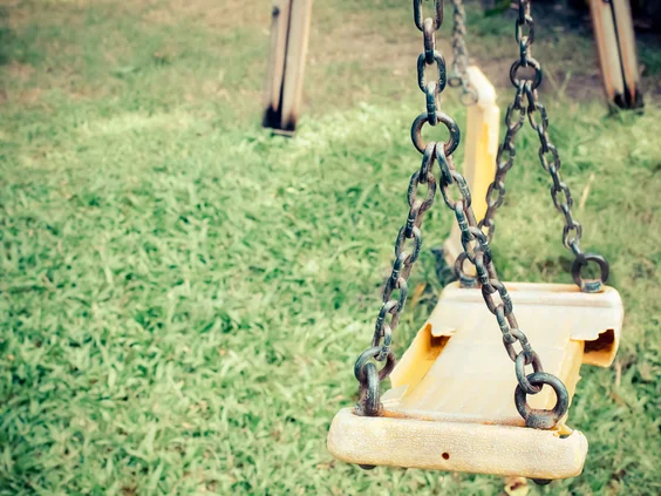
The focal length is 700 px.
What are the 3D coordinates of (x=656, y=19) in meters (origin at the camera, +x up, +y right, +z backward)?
(1.62, 2.32, -4.96)

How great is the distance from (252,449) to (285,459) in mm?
109

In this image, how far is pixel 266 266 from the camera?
9.30 ft

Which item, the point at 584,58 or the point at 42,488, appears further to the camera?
the point at 584,58

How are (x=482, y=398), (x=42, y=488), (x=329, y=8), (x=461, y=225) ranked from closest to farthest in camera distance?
(x=461, y=225) → (x=482, y=398) → (x=42, y=488) → (x=329, y=8)

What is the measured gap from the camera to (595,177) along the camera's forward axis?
3.16 meters

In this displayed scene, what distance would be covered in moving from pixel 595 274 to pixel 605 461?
2.83 ft

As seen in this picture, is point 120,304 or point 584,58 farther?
point 584,58

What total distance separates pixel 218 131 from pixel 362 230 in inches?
49.8

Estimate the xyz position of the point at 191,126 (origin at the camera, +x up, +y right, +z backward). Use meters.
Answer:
(0.69, -0.78, -3.97)

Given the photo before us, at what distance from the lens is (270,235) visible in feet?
9.92

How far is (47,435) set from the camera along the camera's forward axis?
2.18 meters

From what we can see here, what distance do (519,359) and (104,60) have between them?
15.3 ft

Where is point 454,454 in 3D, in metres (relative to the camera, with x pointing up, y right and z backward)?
(-0.33, 0.20, -1.14)

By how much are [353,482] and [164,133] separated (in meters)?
2.52

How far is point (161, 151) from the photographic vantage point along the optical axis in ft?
12.1

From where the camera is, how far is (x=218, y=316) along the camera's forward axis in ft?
8.53

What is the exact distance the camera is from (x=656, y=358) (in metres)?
2.22

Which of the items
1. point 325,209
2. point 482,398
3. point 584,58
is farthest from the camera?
point 584,58

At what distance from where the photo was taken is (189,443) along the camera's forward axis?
2.13m

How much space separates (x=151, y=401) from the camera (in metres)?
2.27

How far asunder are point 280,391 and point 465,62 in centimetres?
143

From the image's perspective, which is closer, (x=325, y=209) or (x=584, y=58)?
(x=325, y=209)
